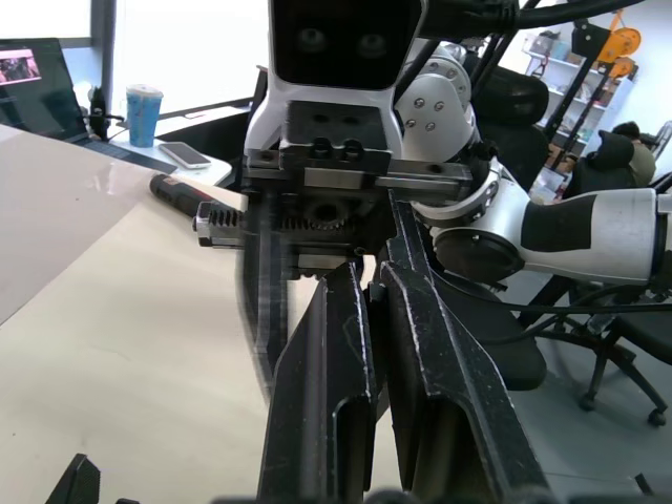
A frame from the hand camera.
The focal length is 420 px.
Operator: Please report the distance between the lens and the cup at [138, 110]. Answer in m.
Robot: 0.984
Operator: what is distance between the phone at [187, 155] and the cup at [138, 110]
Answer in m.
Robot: 0.152
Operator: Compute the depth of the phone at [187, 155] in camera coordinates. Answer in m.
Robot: 1.017
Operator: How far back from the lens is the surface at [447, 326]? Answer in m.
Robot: 0.068
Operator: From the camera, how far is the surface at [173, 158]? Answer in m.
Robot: 0.994
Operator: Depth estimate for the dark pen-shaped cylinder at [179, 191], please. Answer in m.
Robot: 0.565
